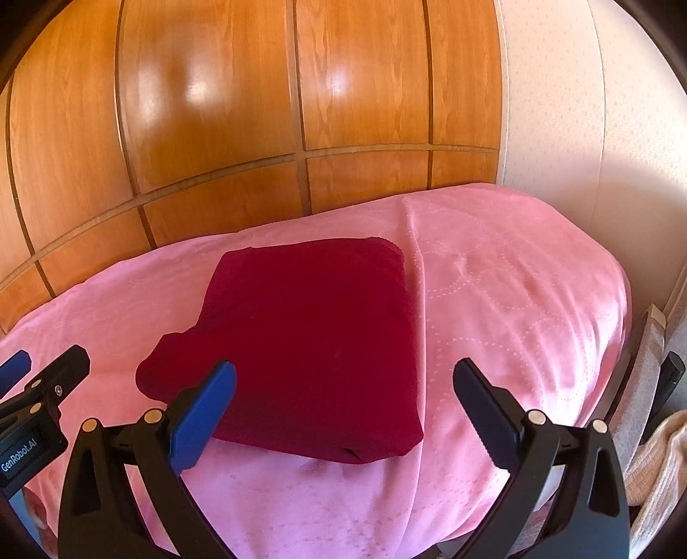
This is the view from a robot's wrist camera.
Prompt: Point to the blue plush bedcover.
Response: can't see any blue plush bedcover

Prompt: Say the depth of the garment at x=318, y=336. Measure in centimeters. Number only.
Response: 17.7

